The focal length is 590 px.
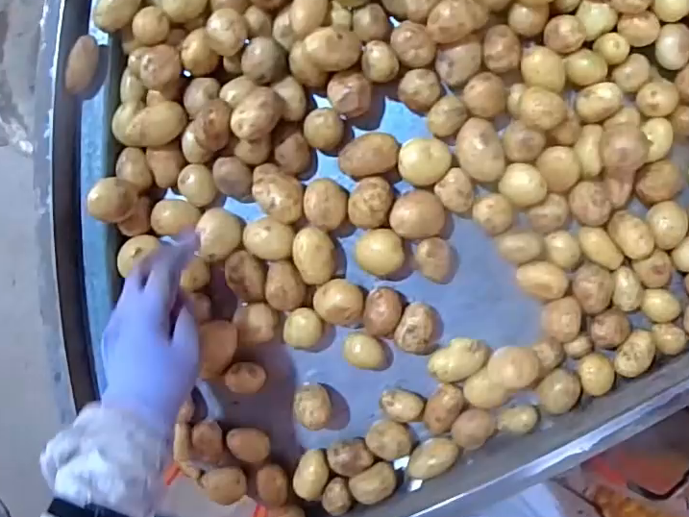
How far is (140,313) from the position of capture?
0.437m

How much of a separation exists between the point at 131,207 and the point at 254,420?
0.242 meters

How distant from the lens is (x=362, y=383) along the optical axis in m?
0.590

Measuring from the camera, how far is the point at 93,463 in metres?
0.379

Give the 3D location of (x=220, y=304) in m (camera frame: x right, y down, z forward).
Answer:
(-0.122, 0.044, 0.567)

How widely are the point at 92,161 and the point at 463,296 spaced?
38.2cm

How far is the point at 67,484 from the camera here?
36.7cm

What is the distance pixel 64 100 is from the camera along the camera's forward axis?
504mm

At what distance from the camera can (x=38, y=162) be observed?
0.500 meters

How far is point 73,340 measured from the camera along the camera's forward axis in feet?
1.717

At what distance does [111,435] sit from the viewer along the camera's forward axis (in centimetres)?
38.6

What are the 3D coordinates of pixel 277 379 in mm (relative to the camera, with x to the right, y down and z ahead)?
(-69, 119, 582)

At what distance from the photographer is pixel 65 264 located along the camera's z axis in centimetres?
51.7

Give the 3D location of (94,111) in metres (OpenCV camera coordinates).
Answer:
(-0.248, -0.136, 0.523)
